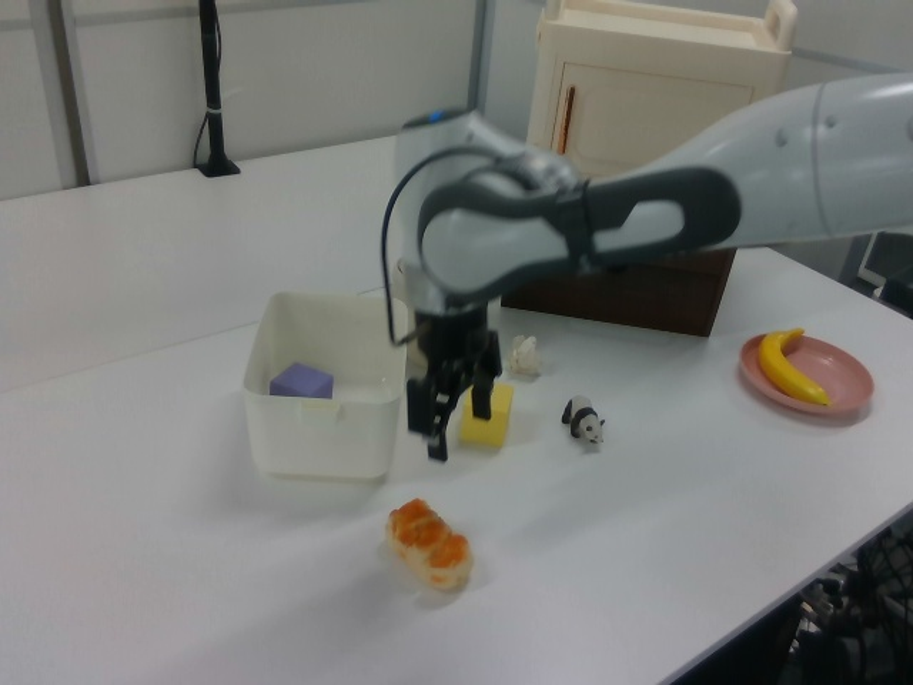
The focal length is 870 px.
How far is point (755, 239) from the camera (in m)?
0.635
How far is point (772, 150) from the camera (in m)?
0.603
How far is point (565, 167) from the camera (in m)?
0.767
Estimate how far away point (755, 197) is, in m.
0.610
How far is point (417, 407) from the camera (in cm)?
86.6
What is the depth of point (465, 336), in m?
0.858
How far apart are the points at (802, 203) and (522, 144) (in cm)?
26.2
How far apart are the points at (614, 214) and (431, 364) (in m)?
0.305
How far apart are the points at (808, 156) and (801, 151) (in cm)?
0.6
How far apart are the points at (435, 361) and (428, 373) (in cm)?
1.4
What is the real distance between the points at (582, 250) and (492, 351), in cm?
31.5
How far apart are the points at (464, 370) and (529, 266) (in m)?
0.234
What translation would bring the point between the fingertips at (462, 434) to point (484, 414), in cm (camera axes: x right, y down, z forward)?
2.4, -1.9, 3.0
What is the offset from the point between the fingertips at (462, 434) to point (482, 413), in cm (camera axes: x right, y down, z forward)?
2.3, -2.1, 3.0
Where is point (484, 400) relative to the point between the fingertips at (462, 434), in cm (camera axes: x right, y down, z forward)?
2.4, -3.6, 2.1
